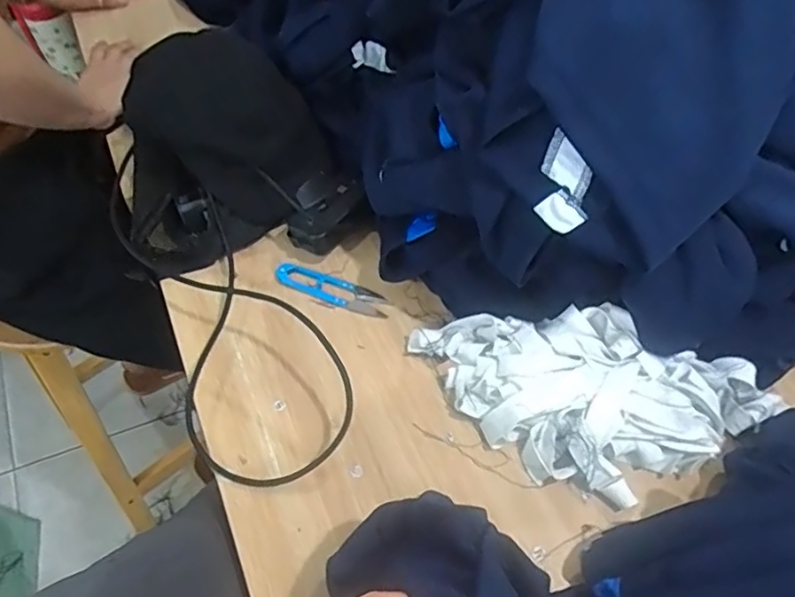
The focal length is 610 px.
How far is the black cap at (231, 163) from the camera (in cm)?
64.6
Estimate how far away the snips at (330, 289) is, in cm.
61.7
